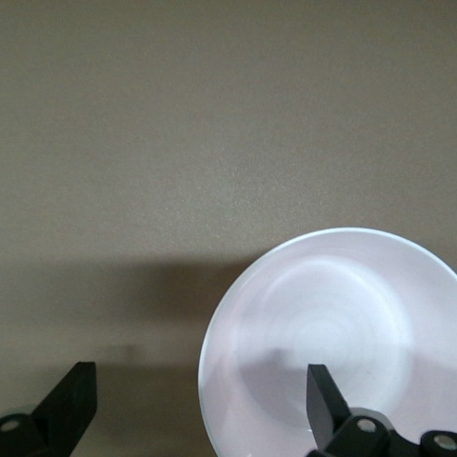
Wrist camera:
Prompt: To point the jaws dead-on at the pink bowl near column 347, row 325, how much should they move horizontally and vertically in the tool frame? Round it.
Response: Right: 7 cm; up: 1 cm

Prompt: Would the pink bowl remain out ahead of the end effector after it moves 1.2 cm forward? (Y/N)
Response: Y

